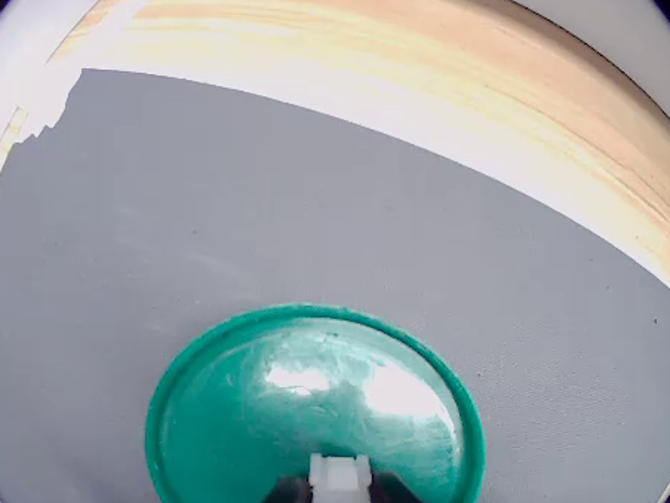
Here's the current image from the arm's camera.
Estimate, in the real 3D scene, the distance from the green lid at x=297, y=408 to pixel x=43, y=442. In cm, please. No need to be exact. Just the number. Answer: 11
How far is the green lid at x=297, y=408 from me, looking through this camera in cm? No need to be exact. Just the number. Answer: 9
How much is the distance from pixel x=156, y=432 to pixel x=503, y=419 in cm? No need to be exact. Just the number. Answer: 9
Please report the distance between the lens and pixel x=623, y=218. In cm, please. No need to be exact. Just the number. Answer: 10
How much is the distance from pixel x=442, y=469 to pixel x=623, y=218 in cm? No need to be exact. Just the number. Answer: 9
